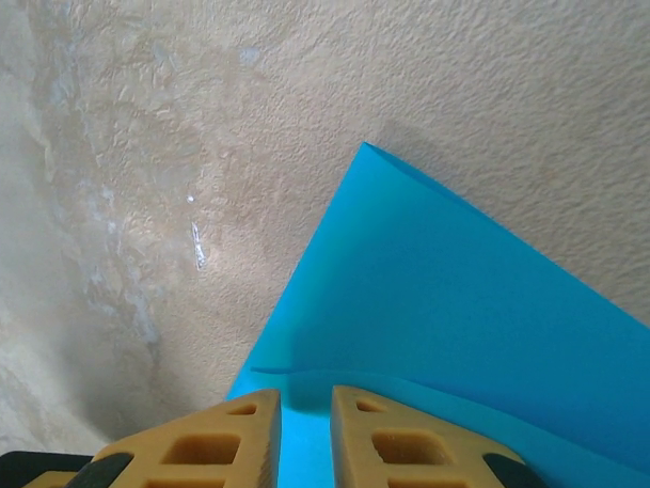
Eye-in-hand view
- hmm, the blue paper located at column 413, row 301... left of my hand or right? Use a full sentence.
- From the hand's current position, the blue paper located at column 413, row 301 is to the right.
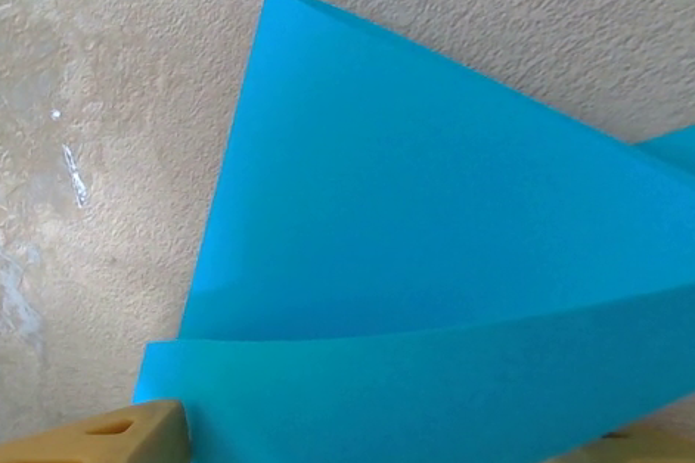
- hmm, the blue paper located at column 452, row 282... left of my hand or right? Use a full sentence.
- From the hand's current position, the blue paper located at column 452, row 282 is to the right.
